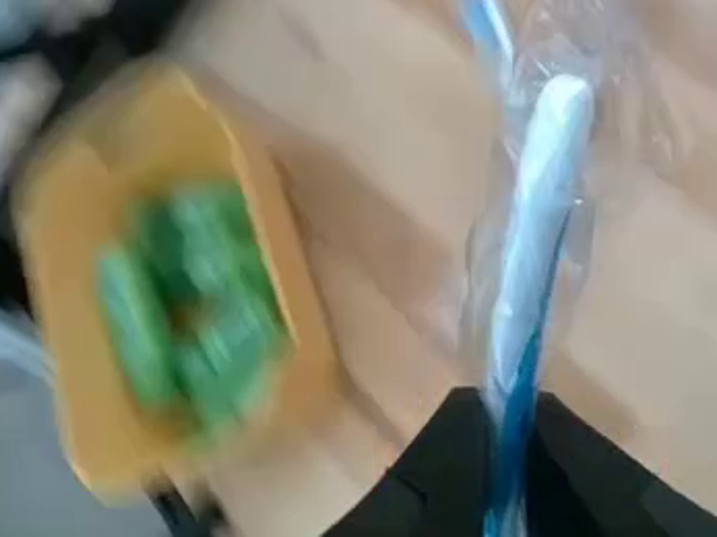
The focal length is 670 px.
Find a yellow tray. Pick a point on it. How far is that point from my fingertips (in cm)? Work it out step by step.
Where the fingertips would meet: pixel (504, 419), depth ~ 10.9 cm
Yellow tray: pixel (145, 143), depth ~ 39.6 cm
Ahead = object depth - fingertip depth = 39.6 - 10.9 = 28.7 cm
Right of the fingertips ~ -18.5 cm
Down from the fingertips ~ -11.4 cm
Straight-line distance = sqrt(ahead**2 + right**2 + down**2) = sqrt(28.7**2 + (-18.5)**2 + (-11.4)**2) = 36.0 cm
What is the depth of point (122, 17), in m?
0.437
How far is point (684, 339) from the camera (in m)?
0.301
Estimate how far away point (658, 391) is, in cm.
30.4
